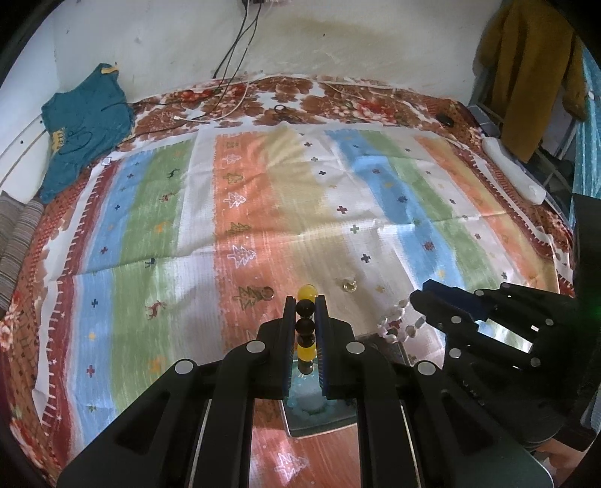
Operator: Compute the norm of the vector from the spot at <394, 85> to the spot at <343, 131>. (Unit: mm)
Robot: 565 mm.
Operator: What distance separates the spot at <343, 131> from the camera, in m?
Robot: 0.631 m.
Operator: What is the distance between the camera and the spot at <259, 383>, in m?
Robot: 0.064 m.
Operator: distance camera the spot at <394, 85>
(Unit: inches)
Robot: 33.2 in.
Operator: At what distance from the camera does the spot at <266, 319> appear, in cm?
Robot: 29.2 cm.
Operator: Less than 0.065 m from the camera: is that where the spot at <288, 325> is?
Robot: No.
